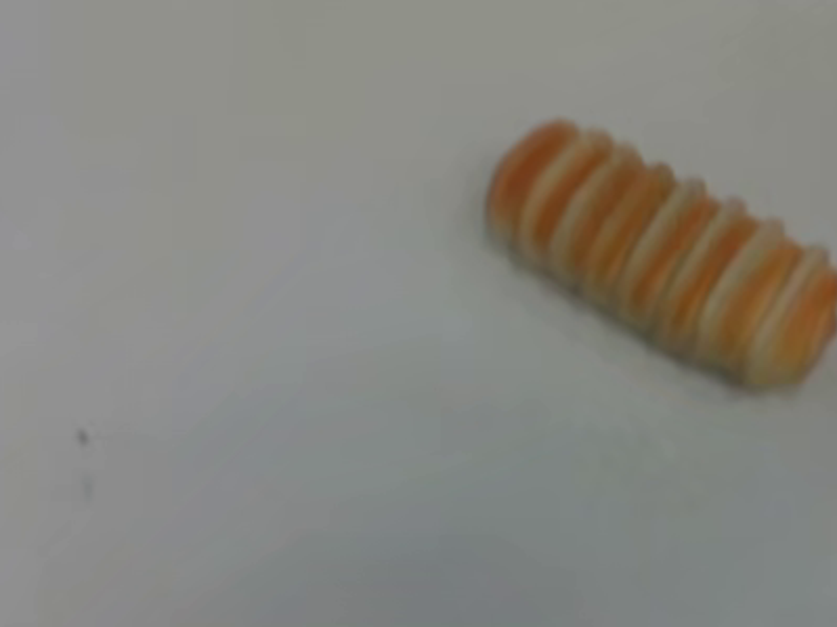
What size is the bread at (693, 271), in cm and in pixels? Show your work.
Physical span ≈ 13.4 cm
Edge pixels: (497, 168), (827, 342)
Apparent span = √((827 − 497)² + (342 − 168)²) = 373 px
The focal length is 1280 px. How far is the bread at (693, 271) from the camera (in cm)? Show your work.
Distance from the camera = focal length × physical span / apparent span = 1280 × 13.4 / 373 = 46.0 cm
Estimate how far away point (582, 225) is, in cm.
45.4
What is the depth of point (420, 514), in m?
0.436
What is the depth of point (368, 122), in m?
0.524
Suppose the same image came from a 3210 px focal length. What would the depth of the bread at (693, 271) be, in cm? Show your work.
Distance from the camera = focal length × physical span / apparent span = 3210 × 13.4 / 373 = 115.3 cm
